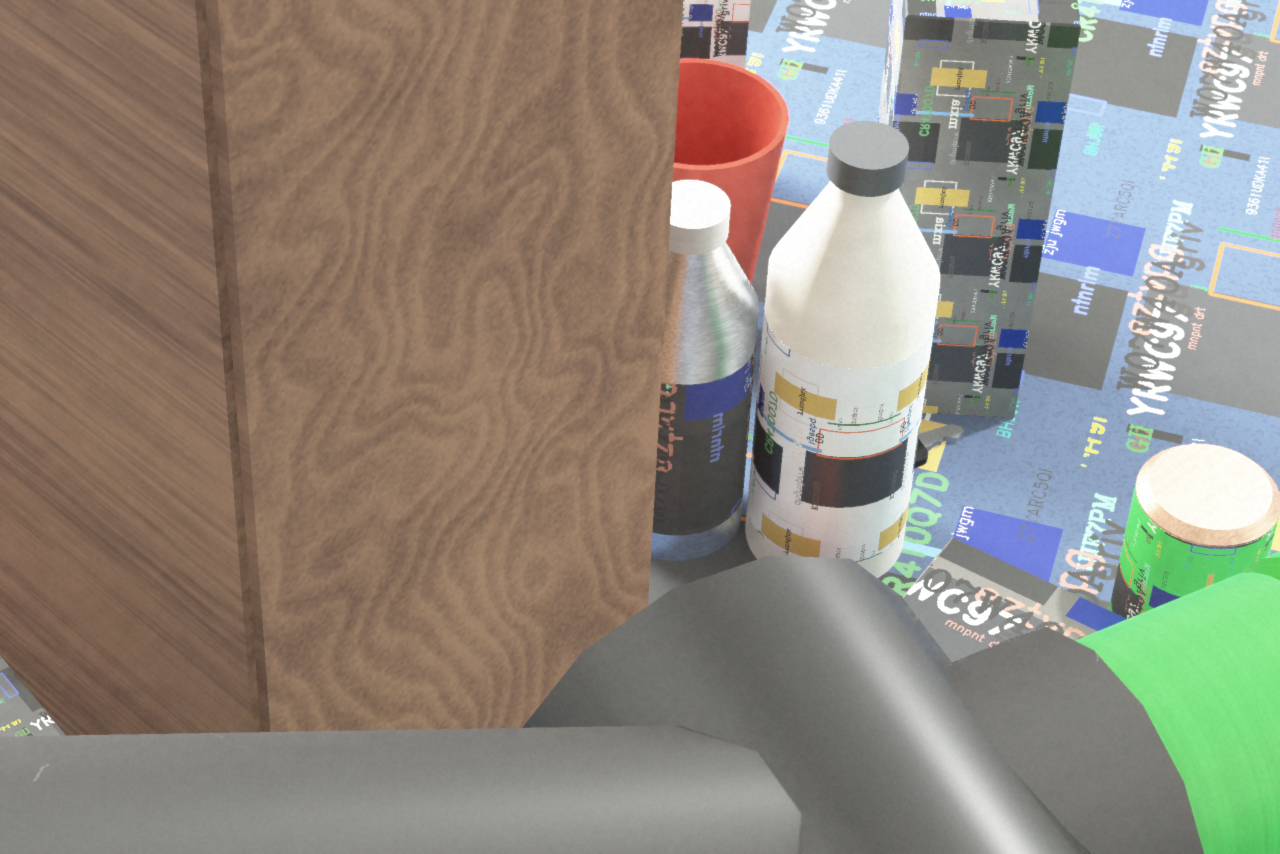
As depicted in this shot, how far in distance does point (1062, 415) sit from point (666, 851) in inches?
29.43

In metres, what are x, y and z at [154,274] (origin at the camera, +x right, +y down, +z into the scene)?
(-0.144, -0.045, 0.864)

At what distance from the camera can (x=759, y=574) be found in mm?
639

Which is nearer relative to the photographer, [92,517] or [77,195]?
[77,195]

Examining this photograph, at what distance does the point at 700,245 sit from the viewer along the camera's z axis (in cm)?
111.8

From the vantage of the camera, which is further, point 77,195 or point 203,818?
point 77,195

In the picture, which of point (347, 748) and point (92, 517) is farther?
point (92, 517)

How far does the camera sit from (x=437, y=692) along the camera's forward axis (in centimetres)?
103.9

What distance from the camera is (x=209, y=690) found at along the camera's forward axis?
981 mm

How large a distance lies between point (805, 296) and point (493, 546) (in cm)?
17.4

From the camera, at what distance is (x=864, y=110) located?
4.754 ft

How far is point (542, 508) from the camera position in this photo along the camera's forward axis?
1028mm

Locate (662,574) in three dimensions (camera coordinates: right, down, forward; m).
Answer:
(0.009, 0.061, 1.208)

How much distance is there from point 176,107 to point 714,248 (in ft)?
1.158

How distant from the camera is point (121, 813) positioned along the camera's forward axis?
0.514 metres

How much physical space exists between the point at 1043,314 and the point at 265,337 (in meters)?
0.564

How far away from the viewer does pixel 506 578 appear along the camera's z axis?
103.4 centimetres

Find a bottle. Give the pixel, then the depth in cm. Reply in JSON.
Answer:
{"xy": [703, 380], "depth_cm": 114.7}
